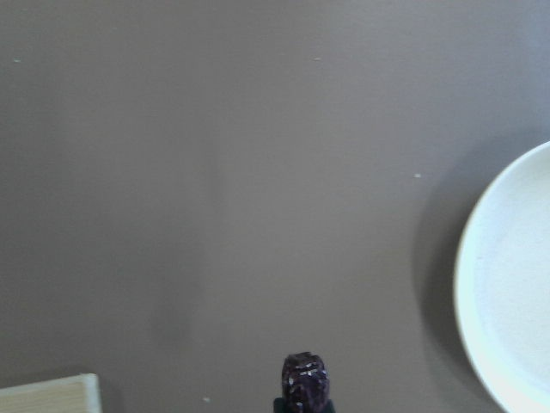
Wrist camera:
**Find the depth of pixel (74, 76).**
I'd estimate 28.2 cm.

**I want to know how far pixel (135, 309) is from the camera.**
Maybe 26.9 cm.

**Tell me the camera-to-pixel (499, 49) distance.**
That's 28.8 cm.

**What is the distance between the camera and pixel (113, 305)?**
It's 26.9 cm away.

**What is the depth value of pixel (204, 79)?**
Roughly 28.3 cm from the viewpoint.

